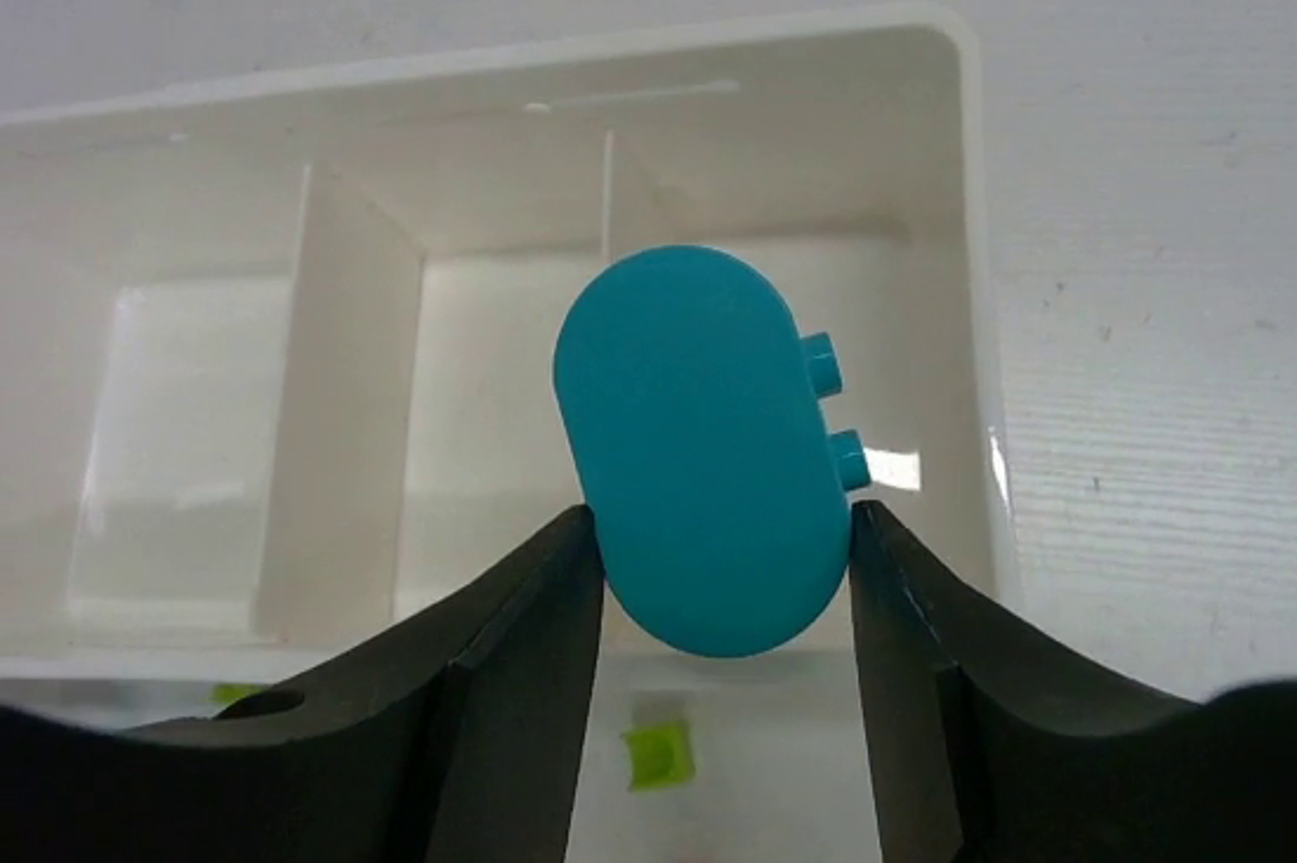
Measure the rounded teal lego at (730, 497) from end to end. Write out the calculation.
Actual size ≈ 6.2 cm
Edges: (660, 249), (772, 646)
Size in pixels = √((772 - 660)² + (646 - 249)²) = 412 px
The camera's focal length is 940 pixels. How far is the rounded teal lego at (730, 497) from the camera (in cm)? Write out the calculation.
Distance from the camera = focal length × actual size / size in pixels = 940 × 6.2 / 412 = 14.1 cm
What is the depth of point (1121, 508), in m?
0.258
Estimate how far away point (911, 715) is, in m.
0.092
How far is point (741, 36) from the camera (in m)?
0.207
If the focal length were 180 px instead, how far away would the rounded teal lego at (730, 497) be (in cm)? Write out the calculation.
Distance from the camera = focal length × actual size / size in pixels = 180 × 6.2 / 412 = 2.7 cm
